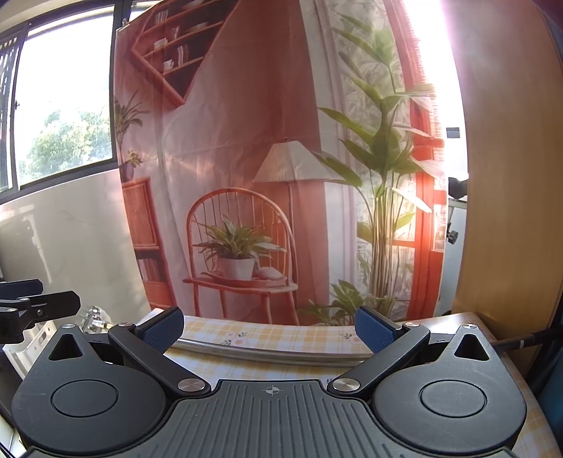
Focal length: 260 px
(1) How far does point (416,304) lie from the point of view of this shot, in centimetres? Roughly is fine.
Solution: 78 centimetres
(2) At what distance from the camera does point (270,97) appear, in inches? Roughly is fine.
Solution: 28 inches
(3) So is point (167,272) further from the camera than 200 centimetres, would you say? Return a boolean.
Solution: false
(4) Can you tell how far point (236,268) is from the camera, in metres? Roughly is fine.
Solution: 0.95 metres
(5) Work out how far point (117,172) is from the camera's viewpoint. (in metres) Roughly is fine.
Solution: 1.16 metres
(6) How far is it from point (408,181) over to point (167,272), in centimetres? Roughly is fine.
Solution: 97 centimetres
